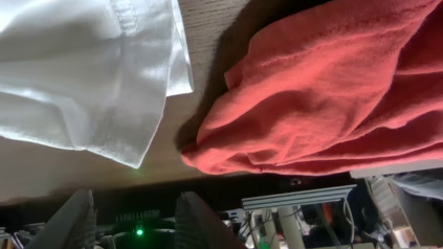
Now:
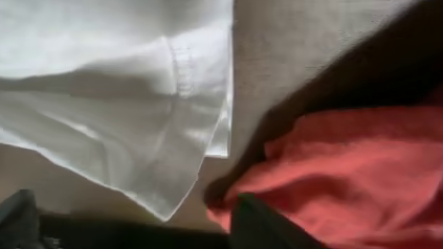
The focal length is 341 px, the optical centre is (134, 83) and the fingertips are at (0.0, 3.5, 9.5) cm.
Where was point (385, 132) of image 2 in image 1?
[338, 27]
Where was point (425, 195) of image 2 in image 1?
[383, 85]
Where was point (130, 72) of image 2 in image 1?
[65, 17]
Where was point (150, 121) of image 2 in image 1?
[100, 70]
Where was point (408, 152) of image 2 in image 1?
[363, 43]
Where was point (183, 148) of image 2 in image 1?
[142, 91]
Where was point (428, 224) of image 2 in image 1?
[387, 117]
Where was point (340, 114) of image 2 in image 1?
[292, 19]
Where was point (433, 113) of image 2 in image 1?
out of view
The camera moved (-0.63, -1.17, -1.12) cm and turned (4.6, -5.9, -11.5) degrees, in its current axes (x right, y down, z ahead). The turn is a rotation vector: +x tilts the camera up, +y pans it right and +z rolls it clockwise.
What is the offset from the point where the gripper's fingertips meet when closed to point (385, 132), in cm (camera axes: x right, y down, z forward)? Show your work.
In image 1: (338, 27)
Lens distortion: small
Corrected for the turn = (338, 27) rotated by (-4.6, 5.9, 11.5) degrees = (393, 100)
Shift in y = 100 - 132 = -32 px
Pixels from centre = 100 - 83 = 17 px
Depth = (focal length × move down - pixels from centre × move ahead) / shift = (341 × (-1.17) - 17 × (-1.12)) / (-32) = (-398.97 - (-19.04)) / (-32) = -379.93 / (-32) = 11.9 cm
Right of the camera = (x - centre x) × depth / focal length = (385 - 134) × 11.9 / 341 = 8.8 cm
Down from the camera = (y - centre y) × depth / focal length = (132 - 83) × 11.9 / 341 = 1.7 cm
Offset = (right, down, depth) - fingertips = (8.8, 1.7, 11.9) - (0.0, 3.5, 9.5) = (8.8, -1.8, 2.4) cm
Is that point where the fingertips would close? no
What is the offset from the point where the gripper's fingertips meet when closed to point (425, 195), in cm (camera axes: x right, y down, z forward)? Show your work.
In image 1: (383, 85)
Lens distortion: small
Corrected for the turn = (383, 85) rotated by (-4.6, 5.9, 11.5) degrees = (435, 172)
Shift in y = 172 - 195 = -23 px
Pixels from centre = 172 - 83 = 89 px
Depth = (focal length × move down - pixels from centre × move ahead) / shift = (341 × (-1.17) - 89 × (-1.12)) / (-23) = (-398.97 - (-99.68)) / (-23) = -299.29 / (-23) = 13.0 cm
Right of the camera ≈ 11.3 cm
Down from the camera ≈ 4.3 cm
Offset = (right, down, depth) - fingertips = (11.3, 4.3, 13.0) - (0.0, 3.5, 9.5) = (11.3, 0.8, 3.5) cm
Is that point where the fingertips would close? no
